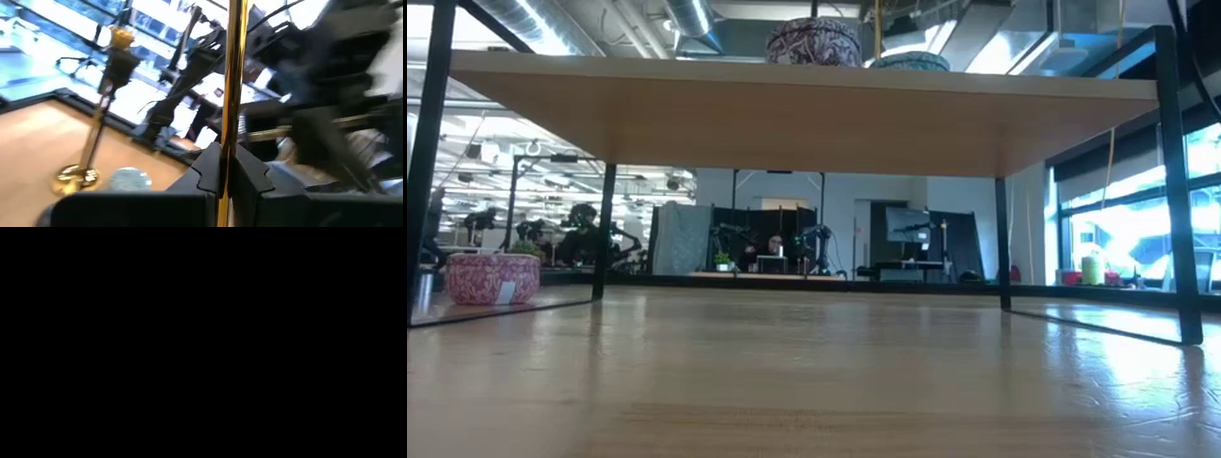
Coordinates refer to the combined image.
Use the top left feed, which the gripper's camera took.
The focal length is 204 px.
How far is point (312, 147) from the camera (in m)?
0.17
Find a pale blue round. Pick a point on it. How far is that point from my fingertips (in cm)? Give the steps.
Where the fingertips would meet: pixel (222, 151), depth ~ 11.0 cm
Pale blue round: pixel (131, 180), depth ~ 32.3 cm
Forward = object depth - fingertip depth = 32.3 - 11.0 = 21.3 cm
Right of the fingertips ~ -12.5 cm
Down from the fingertips ~ 8.4 cm
Straight-line distance = sqrt(forward**2 + right**2 + down**2) = sqrt(21.3**2 + (-12.5)**2 + 8.4**2) = 26.1 cm
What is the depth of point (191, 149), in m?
0.83
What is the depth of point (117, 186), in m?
0.30
